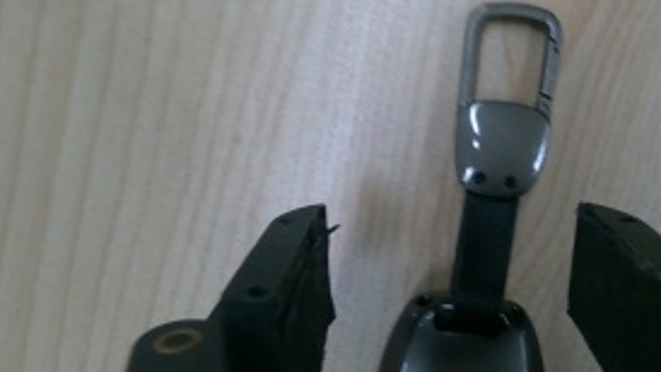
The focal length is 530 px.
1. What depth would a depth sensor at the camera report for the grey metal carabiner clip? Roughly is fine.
5 inches
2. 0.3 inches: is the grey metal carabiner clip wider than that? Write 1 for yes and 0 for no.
1
